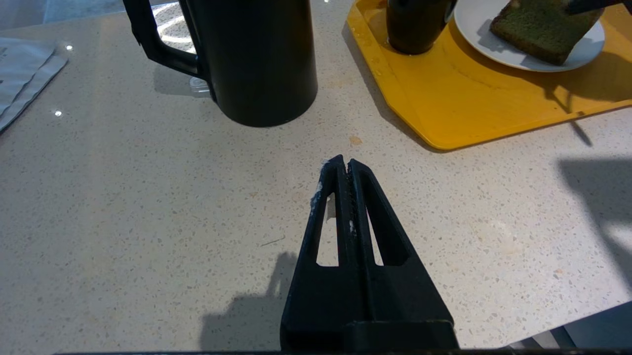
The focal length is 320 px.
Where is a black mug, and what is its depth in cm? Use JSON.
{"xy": [253, 60], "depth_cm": 31.4}
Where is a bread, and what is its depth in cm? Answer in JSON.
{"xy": [532, 23], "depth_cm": 41.9}
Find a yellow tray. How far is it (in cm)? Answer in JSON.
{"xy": [468, 101], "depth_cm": 41.1}
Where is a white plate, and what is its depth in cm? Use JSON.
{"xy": [486, 45], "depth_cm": 45.0}
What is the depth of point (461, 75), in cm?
43.5
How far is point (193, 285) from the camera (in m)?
0.30
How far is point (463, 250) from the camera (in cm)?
31.7
